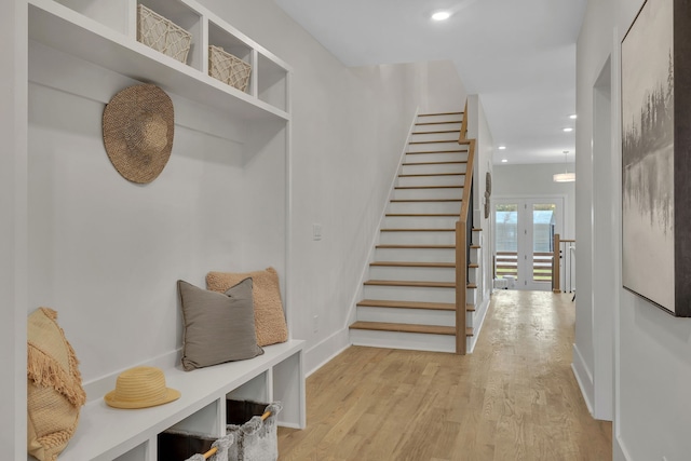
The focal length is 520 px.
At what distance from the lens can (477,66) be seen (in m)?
4.63

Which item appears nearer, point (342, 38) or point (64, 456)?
point (64, 456)

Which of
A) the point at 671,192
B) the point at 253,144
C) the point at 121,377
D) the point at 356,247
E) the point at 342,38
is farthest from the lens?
the point at 356,247

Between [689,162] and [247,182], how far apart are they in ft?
7.07

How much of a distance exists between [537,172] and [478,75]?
7.39 meters

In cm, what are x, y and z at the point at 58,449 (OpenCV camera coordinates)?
(-78, 59, 142)

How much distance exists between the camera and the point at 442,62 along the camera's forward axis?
8.91m

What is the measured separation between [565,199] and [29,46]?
11.3 metres

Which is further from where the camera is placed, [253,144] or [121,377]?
[253,144]

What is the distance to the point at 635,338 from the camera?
190cm

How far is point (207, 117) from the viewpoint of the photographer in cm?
261

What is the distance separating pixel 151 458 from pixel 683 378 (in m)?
1.57

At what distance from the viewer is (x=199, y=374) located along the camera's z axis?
2.21 meters

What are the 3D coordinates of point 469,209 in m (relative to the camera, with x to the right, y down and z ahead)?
(1.24, -0.21, 5.22)

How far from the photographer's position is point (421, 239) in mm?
5770

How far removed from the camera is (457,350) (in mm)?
4410

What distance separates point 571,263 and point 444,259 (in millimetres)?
5317

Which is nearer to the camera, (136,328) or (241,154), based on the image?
(136,328)

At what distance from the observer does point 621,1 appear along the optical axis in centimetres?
212

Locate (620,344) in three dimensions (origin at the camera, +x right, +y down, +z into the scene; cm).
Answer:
(114, 47, 216)

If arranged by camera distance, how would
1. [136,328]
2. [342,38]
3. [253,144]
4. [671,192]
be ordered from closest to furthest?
[671,192] < [136,328] < [253,144] < [342,38]

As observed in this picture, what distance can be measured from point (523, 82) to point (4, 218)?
16.0 ft

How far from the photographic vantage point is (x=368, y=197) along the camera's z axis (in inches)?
213
